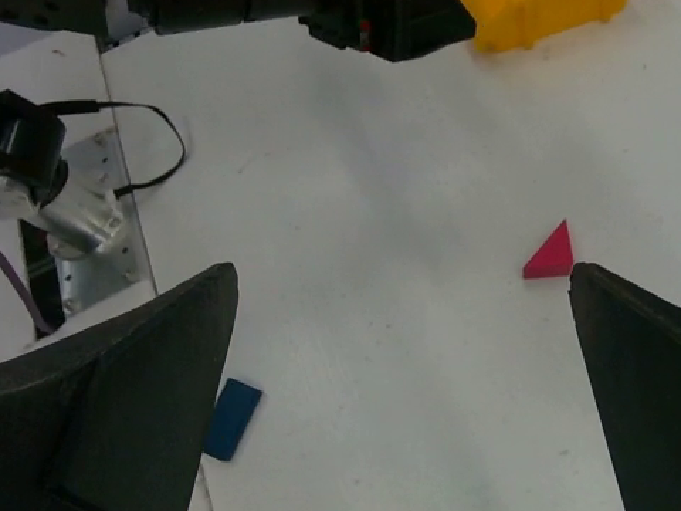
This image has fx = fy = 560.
### If y grows downward from the top of the photo, does the blue block at pixel column 237, row 402 have a bigger y than the red block at pixel column 552, row 263?
yes

### Suppose a tracker confused the two and placed the blue block at pixel column 237, row 402 at the red block at pixel column 552, row 263's location. In the image, is its error toward the right or left?
right

### To group a napkin with the red block at pixel column 552, row 263, which side of the photo, left or right, should it be placed on?
right

